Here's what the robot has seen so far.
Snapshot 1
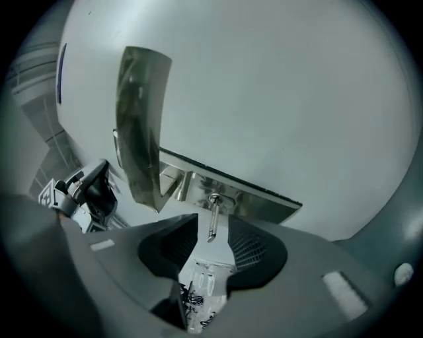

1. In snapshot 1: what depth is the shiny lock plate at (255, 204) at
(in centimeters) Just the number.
13.9
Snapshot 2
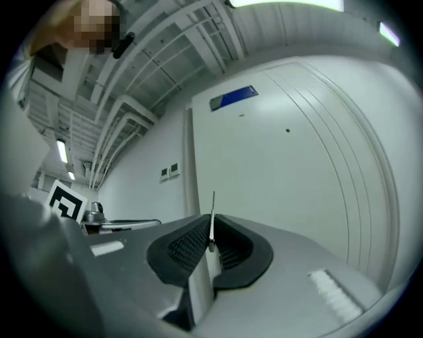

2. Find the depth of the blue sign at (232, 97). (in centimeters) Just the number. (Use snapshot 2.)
50.4
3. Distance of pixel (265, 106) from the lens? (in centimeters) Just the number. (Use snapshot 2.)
41.0
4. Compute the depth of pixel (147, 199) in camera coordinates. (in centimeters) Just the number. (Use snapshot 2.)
70.5
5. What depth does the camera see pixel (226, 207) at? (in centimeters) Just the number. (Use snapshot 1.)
13.6
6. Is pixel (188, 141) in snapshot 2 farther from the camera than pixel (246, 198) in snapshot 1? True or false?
true
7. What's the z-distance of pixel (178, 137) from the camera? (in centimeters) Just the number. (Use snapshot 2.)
71.3
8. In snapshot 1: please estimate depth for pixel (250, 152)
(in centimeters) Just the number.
10.5
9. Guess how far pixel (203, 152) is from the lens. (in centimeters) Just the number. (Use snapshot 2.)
46.3
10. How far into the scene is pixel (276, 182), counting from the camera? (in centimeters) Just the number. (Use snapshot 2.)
31.2
